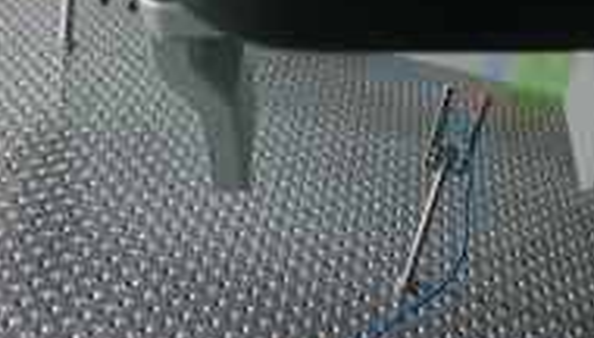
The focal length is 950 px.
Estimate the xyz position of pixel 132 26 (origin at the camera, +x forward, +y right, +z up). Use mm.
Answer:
(969, -166, 145)

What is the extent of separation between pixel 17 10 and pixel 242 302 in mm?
451

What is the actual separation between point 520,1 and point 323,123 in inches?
30.71

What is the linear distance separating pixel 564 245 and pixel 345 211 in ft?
0.621

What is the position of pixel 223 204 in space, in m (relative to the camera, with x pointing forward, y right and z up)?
(0.745, -0.057, -0.028)

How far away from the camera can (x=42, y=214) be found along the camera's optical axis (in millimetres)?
694

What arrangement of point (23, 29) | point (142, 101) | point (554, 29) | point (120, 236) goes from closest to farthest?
point (554, 29) < point (120, 236) < point (142, 101) < point (23, 29)

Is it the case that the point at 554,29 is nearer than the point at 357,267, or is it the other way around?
the point at 554,29

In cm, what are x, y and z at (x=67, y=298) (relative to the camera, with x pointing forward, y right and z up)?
(62.7, -14.8, -8.4)

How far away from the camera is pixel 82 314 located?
0.617 m

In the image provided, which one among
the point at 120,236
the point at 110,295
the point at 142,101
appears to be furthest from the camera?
the point at 142,101

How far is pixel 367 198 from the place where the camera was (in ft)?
2.599

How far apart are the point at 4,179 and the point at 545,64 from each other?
617 mm

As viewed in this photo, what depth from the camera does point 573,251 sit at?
0.787 metres

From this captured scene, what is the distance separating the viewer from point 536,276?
0.748 metres

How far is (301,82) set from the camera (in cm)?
94.4

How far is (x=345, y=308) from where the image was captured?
673mm

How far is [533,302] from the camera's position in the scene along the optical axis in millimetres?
719

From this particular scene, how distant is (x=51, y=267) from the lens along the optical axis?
0.649 metres

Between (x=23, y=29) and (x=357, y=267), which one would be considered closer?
(x=357, y=267)

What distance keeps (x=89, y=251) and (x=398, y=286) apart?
22.3cm

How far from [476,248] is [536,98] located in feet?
1.027

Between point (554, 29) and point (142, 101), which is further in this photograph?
point (142, 101)
